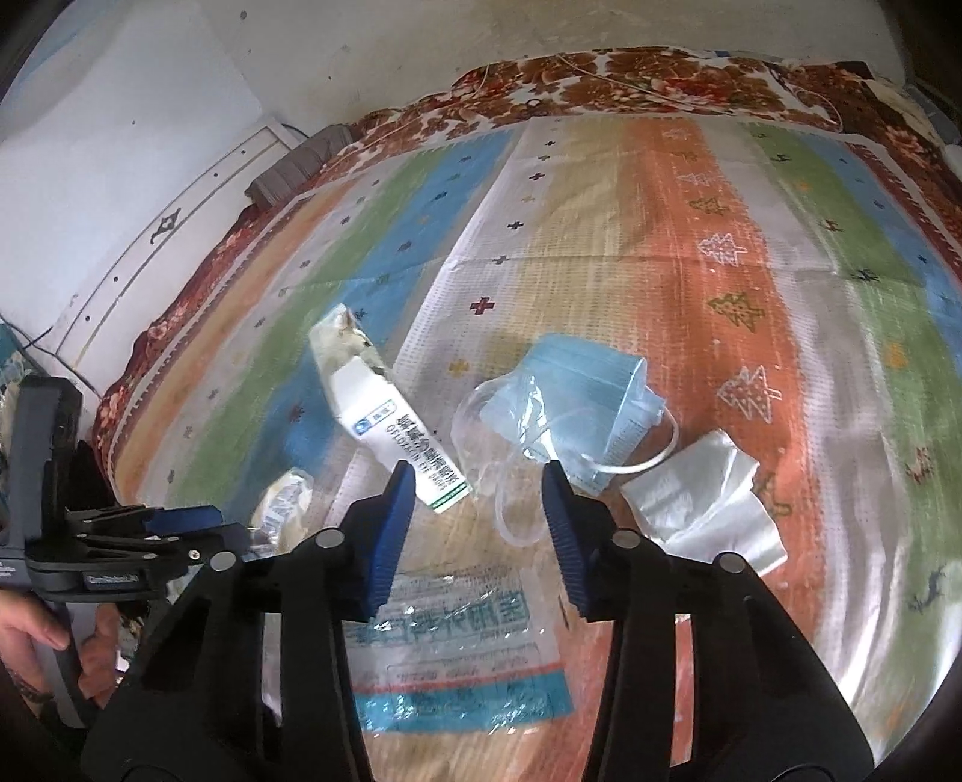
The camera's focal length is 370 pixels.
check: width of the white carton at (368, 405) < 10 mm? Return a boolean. False
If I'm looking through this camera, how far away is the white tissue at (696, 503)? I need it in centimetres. 14.5 cm
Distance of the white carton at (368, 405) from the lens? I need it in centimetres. 13.1 cm
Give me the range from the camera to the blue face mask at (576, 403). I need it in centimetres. 18.9 cm
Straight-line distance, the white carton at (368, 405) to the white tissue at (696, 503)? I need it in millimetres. 151 mm
